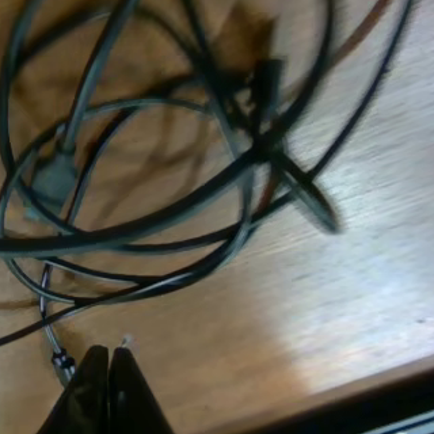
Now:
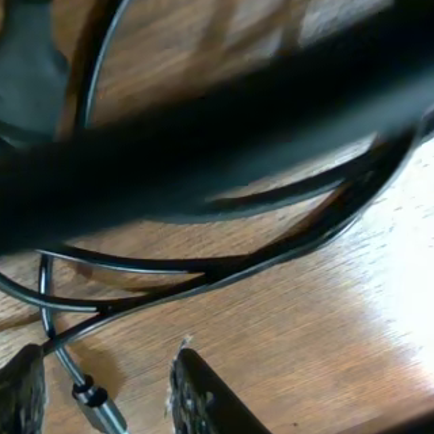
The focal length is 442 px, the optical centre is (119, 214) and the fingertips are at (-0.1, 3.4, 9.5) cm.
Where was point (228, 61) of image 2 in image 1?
[163, 169]
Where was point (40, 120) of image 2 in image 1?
[59, 195]
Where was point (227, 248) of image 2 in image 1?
[158, 272]
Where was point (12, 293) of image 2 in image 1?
[26, 285]
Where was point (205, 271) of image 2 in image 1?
[139, 284]
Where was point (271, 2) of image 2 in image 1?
[188, 142]
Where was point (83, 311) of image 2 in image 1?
[66, 302]
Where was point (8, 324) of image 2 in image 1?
[17, 306]
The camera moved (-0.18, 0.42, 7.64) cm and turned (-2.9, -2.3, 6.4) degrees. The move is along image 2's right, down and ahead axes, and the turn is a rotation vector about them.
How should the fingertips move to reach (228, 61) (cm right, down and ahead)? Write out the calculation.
Same point in image 1: (163, 169)
Lens distortion: small
Without the rotation = (163, 169) rotated by (2.9, 2.3, -6.4) degrees = (175, 140)
Disparity in y = 140 - 61 = 79 px
Pixels from centre = 140 - 214 = -74 px
Depth = (focal length × move down - pixels from centre × move ahead) / disparity = (442 × 0.42 - (-74) × 7.64) / 79 = (185.64 - (-565.36)) / 79 = 751 / 79 = 9.5 cm
Right of the camera = (x - centre x) × depth / focal length = (228 - 119) × 9.5 / 442 = 2.3 cm
Down from the camera = (y - centre y) × depth / focal length = (61 - 214) × 9.5 / 442 = -3.3 cm
Offset = (right, down, depth) - fingertips = (2.3, -3.3, 9.5) - (-0.1, 3.4, 9.5) = (2.4, -6.7, 0.0) cm
If I closed now, would that point be between the fingertips? no
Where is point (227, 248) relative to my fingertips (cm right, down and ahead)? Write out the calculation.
Same point in image 1: (158, 272)
Lens distortion: small
Without the rotation = (158, 272) rotated by (2.9, 2.3, -6.4) degrees = (181, 244)
Disparity in x = 181 - 227 = -46 px
Pixels from centre = 181 - 119 = 62 px
Depth = (focal length × move right - pixels from centre × move ahead) / disparity = (442 × (-0.18) - 62 × 7.64) / (-46) = (-79.56 - 473.68) / (-46) = -553.24 / (-46) = 12.0 cm
Right of the camera = (x - centre x) × depth / focal length = (227 - 119) × 12.0 / 442 = 2.9 cm
Down from the camera = (y - centre y) × depth / focal length = (248 - 214) × 12.0 / 442 = 0.9 cm
Offset = (right, down, depth) - fingertips = (2.9, 0.9, 12.0) - (-0.1, 3.4, 9.5) = (3.0, -2.5, 2.5) cm
If I closed now, would that point be between the fingertips? no
